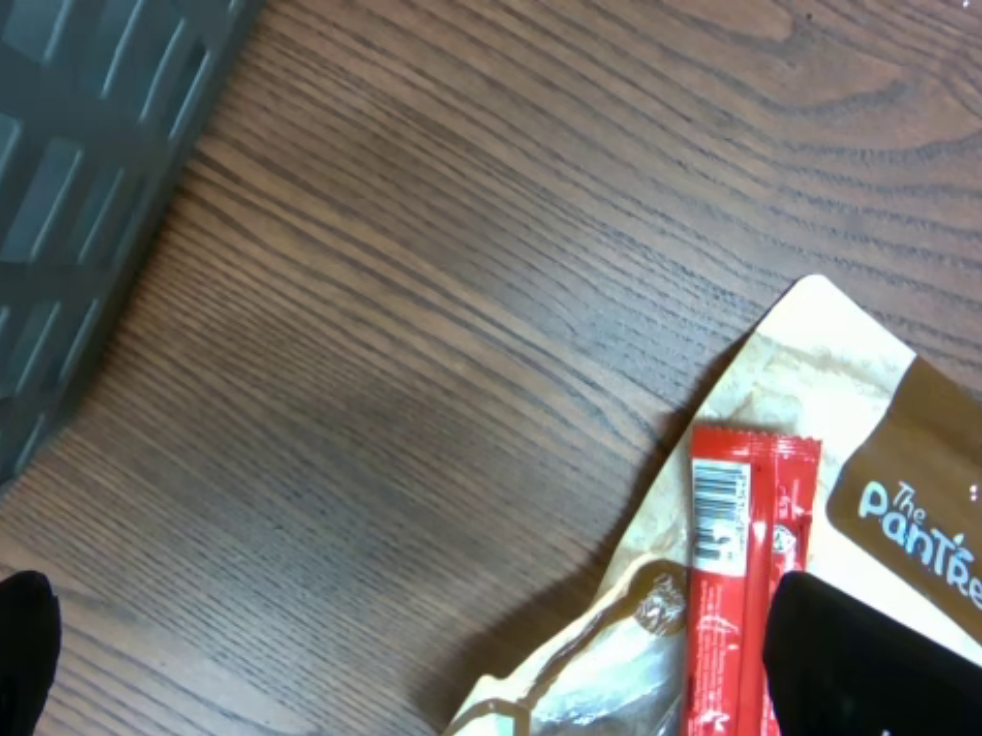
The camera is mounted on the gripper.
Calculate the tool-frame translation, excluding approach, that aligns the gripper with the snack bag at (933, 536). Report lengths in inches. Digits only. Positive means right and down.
6.2, 2.3
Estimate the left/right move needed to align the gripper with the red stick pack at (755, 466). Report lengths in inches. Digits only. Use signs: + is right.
4.0
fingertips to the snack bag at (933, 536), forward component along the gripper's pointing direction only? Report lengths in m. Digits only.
0.085
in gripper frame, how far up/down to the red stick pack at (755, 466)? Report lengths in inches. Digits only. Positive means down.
1.4
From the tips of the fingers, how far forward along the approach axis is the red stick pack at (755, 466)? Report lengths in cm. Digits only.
9.1
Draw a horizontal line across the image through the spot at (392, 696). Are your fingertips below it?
no
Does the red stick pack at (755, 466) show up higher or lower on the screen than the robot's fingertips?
higher
